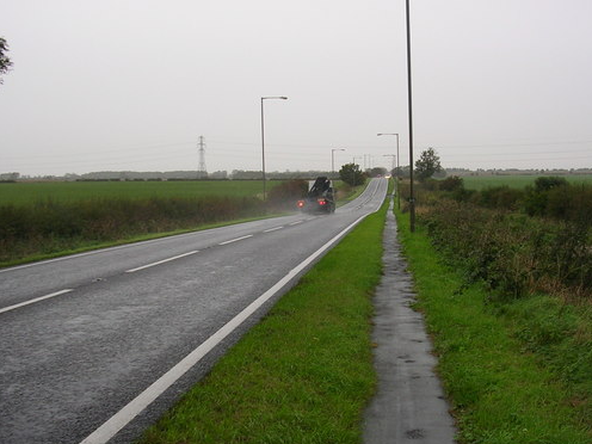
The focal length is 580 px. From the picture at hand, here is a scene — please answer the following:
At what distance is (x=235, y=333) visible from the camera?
6.81 metres

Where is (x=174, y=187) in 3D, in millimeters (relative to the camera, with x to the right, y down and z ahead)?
(-13714, -3867, 65877)

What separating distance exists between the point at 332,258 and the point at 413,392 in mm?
8431

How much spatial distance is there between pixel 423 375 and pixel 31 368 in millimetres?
3731

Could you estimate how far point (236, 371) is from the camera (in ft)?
17.3

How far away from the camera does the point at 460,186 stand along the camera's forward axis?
5989cm

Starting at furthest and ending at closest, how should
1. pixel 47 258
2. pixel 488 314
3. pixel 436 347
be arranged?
pixel 47 258 > pixel 488 314 > pixel 436 347

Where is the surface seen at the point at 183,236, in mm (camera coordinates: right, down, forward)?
(-4208, 556, 21742)

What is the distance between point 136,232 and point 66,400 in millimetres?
23042

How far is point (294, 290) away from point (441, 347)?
3.60 meters

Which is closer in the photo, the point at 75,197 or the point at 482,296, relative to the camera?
the point at 482,296

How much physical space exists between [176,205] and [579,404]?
31.6m

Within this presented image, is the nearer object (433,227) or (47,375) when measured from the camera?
(47,375)

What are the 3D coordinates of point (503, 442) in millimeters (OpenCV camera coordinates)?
(1358, 1443, 3749)

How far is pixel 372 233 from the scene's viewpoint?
21.3m

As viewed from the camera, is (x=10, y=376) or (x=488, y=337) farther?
(x=488, y=337)

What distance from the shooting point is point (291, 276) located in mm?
11225

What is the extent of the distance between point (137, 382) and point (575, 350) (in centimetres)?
411

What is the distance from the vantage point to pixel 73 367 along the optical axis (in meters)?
5.65

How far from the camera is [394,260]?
1400 centimetres

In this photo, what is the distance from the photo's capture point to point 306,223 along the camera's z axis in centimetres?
2850

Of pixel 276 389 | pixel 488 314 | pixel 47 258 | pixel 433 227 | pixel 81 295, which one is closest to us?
pixel 276 389

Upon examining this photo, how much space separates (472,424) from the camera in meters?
4.17
